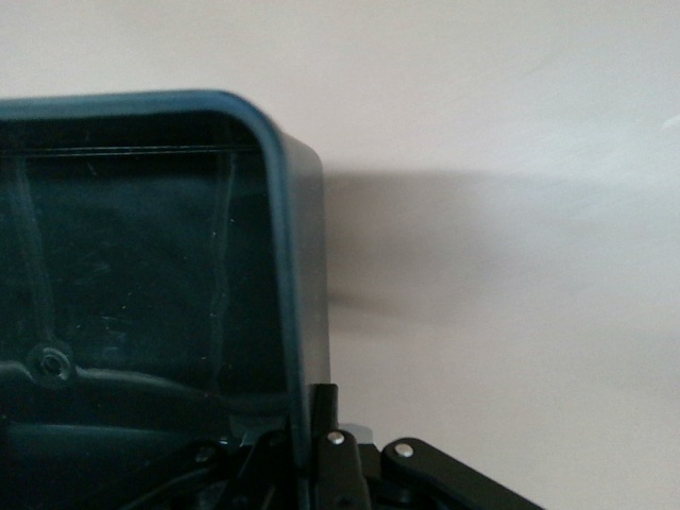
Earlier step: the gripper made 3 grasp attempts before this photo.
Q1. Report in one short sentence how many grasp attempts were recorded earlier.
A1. The gripper made 3 grasp attempts earlier.

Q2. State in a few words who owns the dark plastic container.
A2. Can't tell from the photo

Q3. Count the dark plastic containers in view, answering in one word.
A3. One

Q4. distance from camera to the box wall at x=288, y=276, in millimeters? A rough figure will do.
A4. 104 mm.

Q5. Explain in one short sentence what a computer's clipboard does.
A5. It temporarily holds copied or cut data so it can be pasted elsewhere.

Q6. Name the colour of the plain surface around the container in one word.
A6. White

